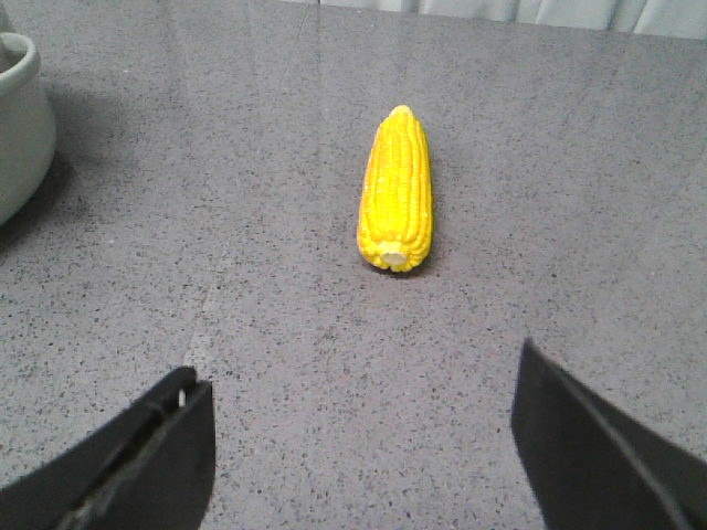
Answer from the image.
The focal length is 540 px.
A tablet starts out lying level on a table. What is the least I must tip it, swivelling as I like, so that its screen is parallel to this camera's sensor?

42°.

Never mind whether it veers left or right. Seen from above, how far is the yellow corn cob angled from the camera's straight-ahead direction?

0°.

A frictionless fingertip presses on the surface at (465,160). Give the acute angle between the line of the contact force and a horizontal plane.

90°.

